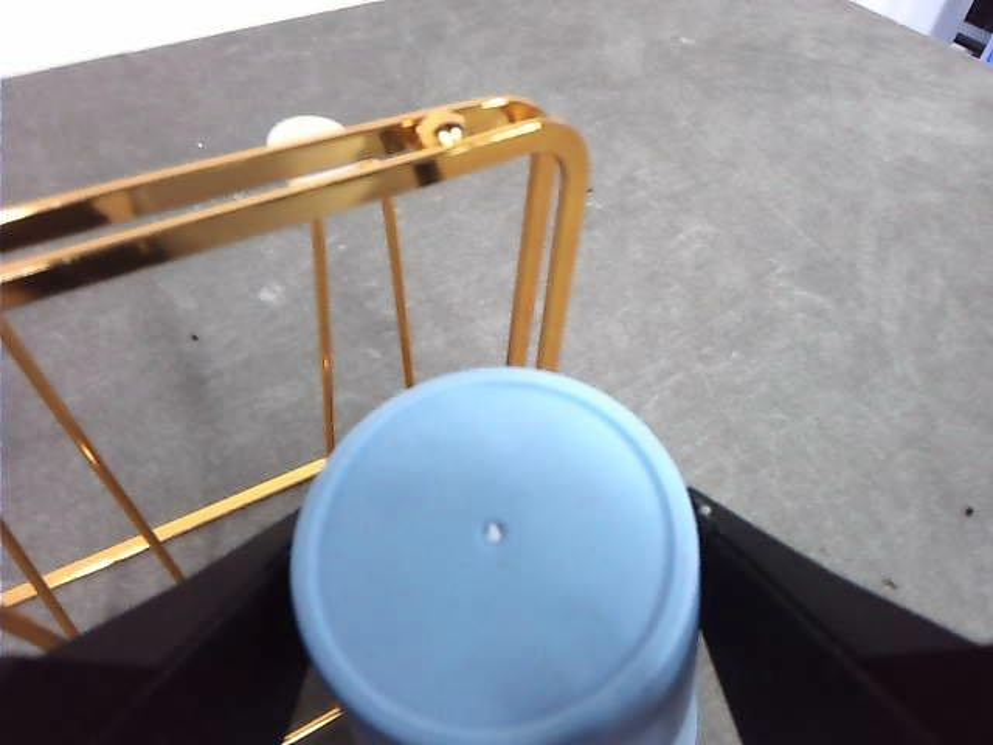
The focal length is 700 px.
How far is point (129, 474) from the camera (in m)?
0.27
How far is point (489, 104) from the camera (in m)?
0.12
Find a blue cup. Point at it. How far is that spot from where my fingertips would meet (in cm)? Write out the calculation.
Where the fingertips would meet: at (507, 515), depth ≈ 13.3 cm
Blue cup: at (498, 554), depth ≈ 9.3 cm
Forward = object depth − fingertip depth = 9.3 − 13.3 = -4.0 cm
Right of the fingertips ≈ -0.1 cm
Down from the fingertips ≈ -0.3 cm
Distance = √(forward² + right² + down²) = √((-4.0)² + (-0.1)² + (-0.3)²) = 4.0 cm
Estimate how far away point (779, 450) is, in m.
0.29
